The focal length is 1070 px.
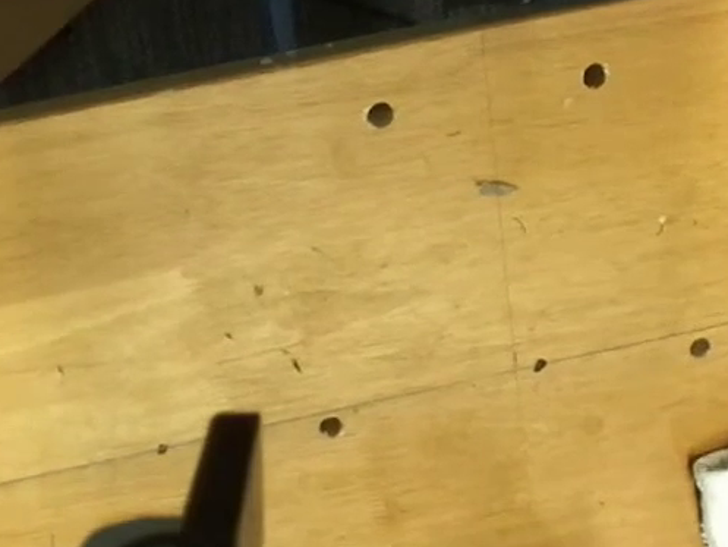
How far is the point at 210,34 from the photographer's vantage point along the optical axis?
1294mm

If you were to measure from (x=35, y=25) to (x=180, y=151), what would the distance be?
841 mm

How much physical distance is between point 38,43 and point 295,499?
835 mm

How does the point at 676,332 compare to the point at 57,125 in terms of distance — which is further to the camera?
the point at 676,332

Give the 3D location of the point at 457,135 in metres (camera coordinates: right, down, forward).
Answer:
(0.035, -0.051, 0.401)

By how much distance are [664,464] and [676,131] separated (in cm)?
15.4

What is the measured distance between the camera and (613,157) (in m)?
0.414

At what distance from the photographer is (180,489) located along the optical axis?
1.458 feet

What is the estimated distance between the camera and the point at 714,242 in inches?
17.16

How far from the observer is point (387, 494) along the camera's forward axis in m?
0.461

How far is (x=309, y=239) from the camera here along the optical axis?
1.339ft

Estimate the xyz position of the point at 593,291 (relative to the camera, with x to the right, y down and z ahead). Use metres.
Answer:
(0.093, 0.007, 0.437)

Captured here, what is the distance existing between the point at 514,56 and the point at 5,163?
0.611 feet

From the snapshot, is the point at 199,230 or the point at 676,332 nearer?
the point at 199,230

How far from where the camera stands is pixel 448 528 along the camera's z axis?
0.474m

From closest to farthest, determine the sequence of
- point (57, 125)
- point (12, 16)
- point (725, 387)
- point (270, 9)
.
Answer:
point (57, 125) → point (725, 387) → point (12, 16) → point (270, 9)

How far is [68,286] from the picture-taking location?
40.1 centimetres

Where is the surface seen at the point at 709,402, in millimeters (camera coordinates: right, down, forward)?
(150, 56, 469)

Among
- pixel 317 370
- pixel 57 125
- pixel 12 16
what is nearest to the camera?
pixel 57 125

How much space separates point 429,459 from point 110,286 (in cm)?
15.4

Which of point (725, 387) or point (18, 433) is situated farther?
point (725, 387)

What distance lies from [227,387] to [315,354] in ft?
0.124

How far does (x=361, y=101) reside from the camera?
1.279ft
